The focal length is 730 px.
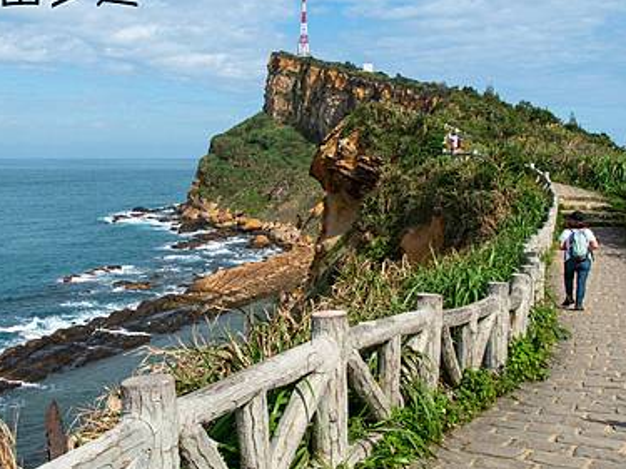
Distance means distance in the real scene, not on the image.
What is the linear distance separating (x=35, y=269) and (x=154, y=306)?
1559 cm

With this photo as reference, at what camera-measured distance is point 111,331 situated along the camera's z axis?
27.8 meters

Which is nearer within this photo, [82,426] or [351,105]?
[82,426]

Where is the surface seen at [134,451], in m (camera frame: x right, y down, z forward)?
(-0.73, 0.89, 2.95)

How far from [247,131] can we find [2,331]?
52.8m

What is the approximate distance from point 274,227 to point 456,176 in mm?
41583

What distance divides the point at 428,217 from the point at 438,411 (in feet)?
40.7

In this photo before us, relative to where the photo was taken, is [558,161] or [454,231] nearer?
[454,231]

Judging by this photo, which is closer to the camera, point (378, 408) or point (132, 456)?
point (132, 456)

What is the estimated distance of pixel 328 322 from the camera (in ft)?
14.7

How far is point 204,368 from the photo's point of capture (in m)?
5.62

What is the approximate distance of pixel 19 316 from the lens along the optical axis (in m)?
31.4

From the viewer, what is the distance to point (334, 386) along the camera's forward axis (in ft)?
14.8

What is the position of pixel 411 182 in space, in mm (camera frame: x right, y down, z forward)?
(2526, -1329, 19039)

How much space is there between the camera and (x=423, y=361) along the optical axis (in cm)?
578

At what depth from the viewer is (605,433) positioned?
6089 mm

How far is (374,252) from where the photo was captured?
1867 centimetres

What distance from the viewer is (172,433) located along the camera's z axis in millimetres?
3154

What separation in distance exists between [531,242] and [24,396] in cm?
1546

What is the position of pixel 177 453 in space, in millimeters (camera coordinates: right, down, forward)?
(-605, 979, 3230)

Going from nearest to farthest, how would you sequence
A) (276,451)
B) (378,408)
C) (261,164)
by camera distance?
(276,451) → (378,408) → (261,164)

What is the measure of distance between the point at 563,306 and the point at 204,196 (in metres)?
59.6

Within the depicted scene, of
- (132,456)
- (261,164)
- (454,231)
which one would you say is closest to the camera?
(132,456)
